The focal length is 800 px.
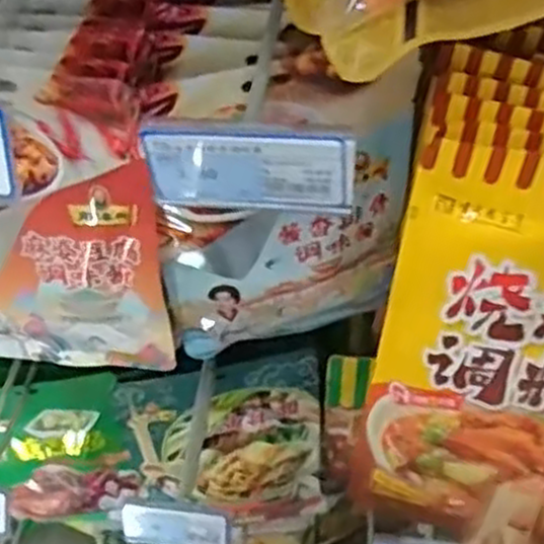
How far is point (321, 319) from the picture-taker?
1.701 feet

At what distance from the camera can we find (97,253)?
0.443 metres

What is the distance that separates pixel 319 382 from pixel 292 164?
1.499ft

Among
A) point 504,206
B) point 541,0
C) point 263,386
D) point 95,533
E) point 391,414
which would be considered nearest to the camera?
point 541,0

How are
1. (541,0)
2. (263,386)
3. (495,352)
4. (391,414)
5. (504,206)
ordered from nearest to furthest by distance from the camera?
(541,0) → (504,206) → (495,352) → (391,414) → (263,386)

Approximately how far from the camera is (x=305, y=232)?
18.00 inches

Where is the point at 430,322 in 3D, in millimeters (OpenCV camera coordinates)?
(81, 26, 415)

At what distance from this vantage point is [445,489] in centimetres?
46.7

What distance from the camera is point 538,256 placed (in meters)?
0.378

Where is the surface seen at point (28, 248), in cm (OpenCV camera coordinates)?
(-13.8, -1.3, 44.7)

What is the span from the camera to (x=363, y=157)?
0.433 metres

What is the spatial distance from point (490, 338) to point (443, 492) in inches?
4.45

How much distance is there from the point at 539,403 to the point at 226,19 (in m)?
0.254

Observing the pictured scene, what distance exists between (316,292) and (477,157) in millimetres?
158

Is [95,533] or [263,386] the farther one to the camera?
[95,533]

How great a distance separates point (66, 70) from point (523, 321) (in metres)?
0.252

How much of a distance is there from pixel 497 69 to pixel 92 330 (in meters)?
0.272

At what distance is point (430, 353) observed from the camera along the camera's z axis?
0.423 meters

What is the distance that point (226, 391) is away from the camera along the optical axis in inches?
28.52

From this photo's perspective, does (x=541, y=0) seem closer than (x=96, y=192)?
Yes

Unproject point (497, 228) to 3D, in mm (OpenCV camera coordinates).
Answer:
(105, -20, 380)

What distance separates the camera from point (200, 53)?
40.4cm

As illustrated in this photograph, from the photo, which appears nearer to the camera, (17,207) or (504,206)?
(504,206)
